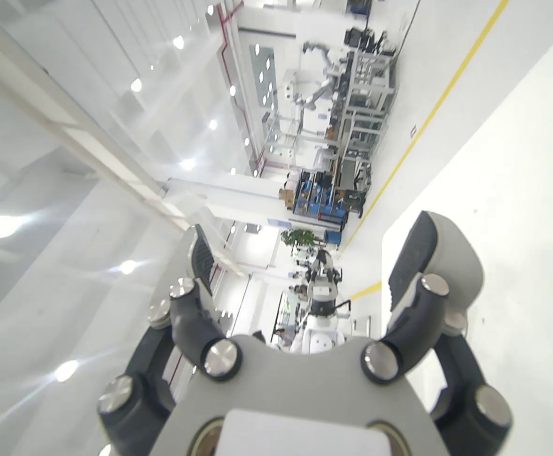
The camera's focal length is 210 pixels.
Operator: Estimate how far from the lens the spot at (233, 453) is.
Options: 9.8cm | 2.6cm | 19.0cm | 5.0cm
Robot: 5.0cm
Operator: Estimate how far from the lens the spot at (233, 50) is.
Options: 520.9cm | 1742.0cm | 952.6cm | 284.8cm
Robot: 520.9cm
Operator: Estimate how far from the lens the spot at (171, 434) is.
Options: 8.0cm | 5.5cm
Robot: 5.5cm
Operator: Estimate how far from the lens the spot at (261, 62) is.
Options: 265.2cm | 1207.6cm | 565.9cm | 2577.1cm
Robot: 565.9cm
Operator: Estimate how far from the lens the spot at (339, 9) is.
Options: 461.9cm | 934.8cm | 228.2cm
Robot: 461.9cm
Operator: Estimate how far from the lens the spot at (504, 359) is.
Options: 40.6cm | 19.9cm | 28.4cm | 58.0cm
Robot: 28.4cm
